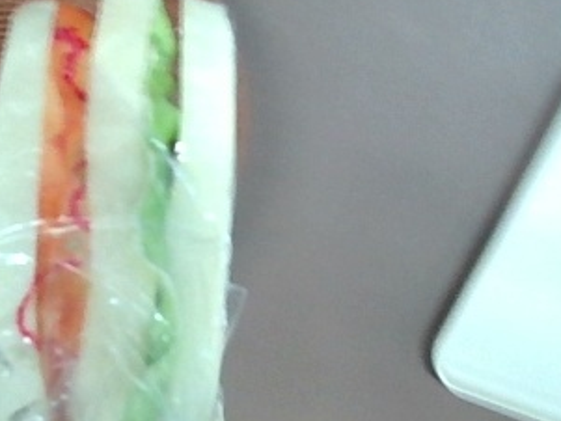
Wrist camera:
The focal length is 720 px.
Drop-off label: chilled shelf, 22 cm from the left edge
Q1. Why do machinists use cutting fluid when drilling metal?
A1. It cools and lubricates the drill bit, which helps it cut cleanly and last longer.

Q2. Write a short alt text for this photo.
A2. Plastic-wrapped sandwich on a grey surface

Q3. Compute the depth of the sandwich located at column 105, row 297 in camera coordinates. (in cm) Round it.
A3. Maybe 10 cm.

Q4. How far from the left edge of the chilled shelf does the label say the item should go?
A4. The label says it should go 22 cm from the left edge.

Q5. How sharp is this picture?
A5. It is rather soft and grainy, with little fine detail.

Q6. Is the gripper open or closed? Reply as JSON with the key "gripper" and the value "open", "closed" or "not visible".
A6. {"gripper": "not visible"}

Q7. What's the depth of the spot at pixel column 358, row 0 in this frame, in cm? Round it.
A7. Close to 46 cm.

